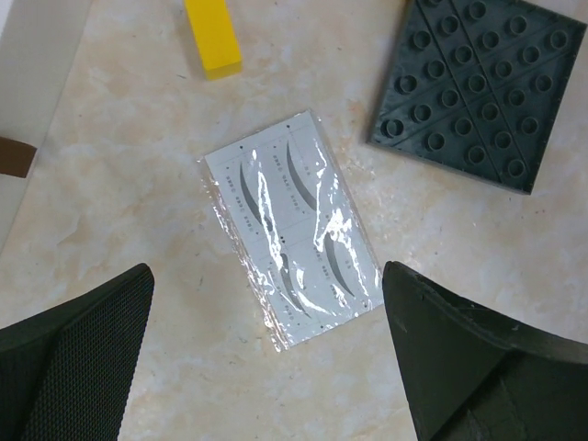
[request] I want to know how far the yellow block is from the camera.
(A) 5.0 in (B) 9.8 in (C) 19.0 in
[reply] (B) 9.8 in
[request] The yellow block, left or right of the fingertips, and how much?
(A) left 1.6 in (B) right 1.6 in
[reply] (A) left 1.6 in
